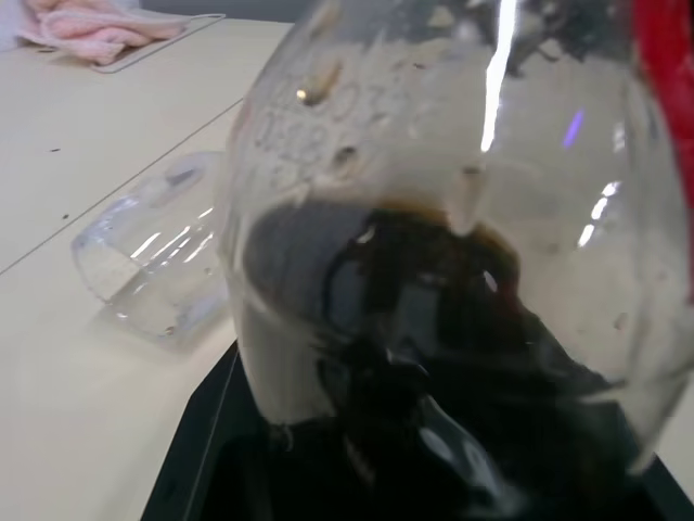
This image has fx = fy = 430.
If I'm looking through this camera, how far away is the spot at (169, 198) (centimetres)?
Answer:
Around 24.7 centimetres.
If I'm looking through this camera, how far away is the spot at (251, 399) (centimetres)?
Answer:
Around 6.7 centimetres.
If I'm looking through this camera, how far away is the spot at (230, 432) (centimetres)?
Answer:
Around 6.2 centimetres.
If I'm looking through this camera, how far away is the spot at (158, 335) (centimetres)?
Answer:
Around 19.0 centimetres.
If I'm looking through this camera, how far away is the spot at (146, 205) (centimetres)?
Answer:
Around 23.9 centimetres.
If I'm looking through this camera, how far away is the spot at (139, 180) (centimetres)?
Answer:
Around 28.6 centimetres.
